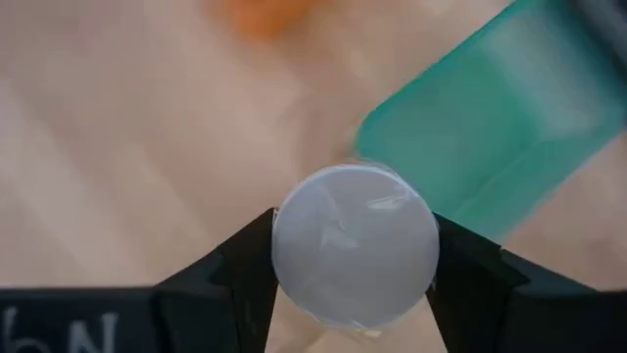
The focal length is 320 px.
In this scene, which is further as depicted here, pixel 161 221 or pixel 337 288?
pixel 161 221

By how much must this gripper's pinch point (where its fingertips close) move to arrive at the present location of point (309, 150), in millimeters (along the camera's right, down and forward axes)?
(-14, -41, 173)

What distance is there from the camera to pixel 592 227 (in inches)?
12.09

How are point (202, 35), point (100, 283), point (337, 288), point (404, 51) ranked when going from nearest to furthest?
point (337, 288) → point (100, 283) → point (202, 35) → point (404, 51)

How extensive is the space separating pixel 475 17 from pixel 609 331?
34.6 cm

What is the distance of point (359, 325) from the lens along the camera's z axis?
9.0cm

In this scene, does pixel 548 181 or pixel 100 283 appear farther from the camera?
pixel 548 181

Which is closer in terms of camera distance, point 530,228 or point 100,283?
point 100,283

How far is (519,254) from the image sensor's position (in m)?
0.296

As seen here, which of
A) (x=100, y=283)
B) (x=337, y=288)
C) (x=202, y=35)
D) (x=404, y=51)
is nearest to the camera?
(x=337, y=288)

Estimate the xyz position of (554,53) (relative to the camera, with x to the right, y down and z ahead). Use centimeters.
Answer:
(24.2, -12.2, 31.5)

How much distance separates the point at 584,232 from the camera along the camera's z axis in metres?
0.306

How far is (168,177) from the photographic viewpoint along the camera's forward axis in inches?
10.45

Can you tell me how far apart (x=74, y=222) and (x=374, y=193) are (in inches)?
10.57

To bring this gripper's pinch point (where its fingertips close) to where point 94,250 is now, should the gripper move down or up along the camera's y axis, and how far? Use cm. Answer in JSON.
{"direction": "down", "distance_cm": 4.2}

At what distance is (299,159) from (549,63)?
0.879ft

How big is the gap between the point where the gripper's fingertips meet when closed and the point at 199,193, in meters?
0.190

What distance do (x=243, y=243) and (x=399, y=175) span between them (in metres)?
0.224

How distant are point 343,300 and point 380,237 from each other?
0.067 feet

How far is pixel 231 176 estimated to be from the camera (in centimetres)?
27.2

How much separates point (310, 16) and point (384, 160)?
0.149 meters

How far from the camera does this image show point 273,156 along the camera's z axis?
278mm

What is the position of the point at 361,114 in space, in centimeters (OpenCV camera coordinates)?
(4.4, -5.6, 29.0)

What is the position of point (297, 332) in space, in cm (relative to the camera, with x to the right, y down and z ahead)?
(-1.3, 13.2, 26.6)

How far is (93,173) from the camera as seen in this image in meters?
0.259

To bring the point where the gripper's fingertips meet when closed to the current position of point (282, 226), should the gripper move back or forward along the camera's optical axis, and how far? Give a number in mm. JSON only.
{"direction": "back", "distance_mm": 21}

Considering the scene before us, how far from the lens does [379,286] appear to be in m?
0.088
